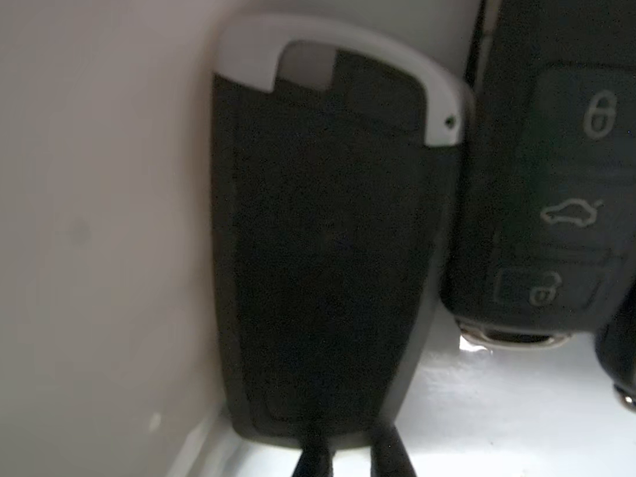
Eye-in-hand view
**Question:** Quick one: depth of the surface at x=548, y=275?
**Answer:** 5.8 centimetres

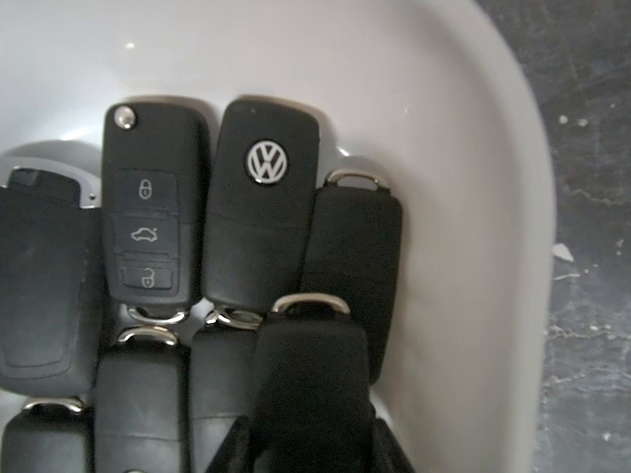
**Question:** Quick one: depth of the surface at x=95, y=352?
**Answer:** 10.6 centimetres

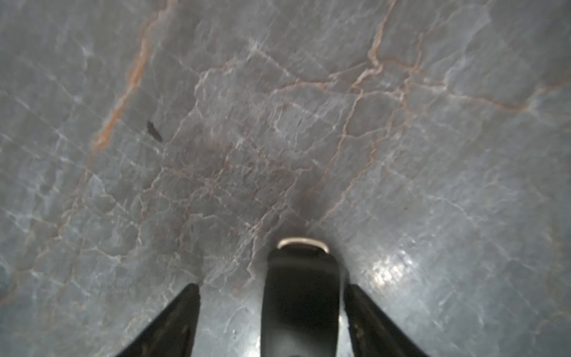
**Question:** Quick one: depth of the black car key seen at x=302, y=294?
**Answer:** 8.0 centimetres

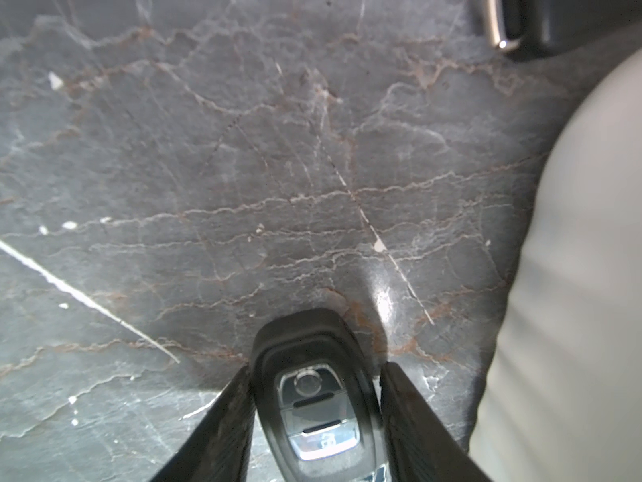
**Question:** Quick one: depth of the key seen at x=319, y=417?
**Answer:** 8.2 centimetres

